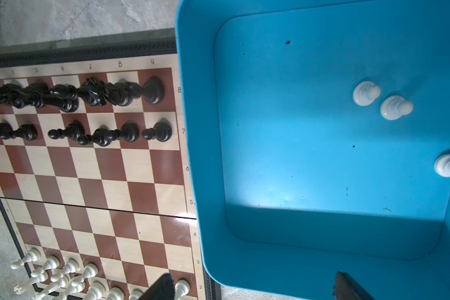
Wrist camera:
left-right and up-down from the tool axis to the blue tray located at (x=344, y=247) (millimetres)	right by 85, then down by 52
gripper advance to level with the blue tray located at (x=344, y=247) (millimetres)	70
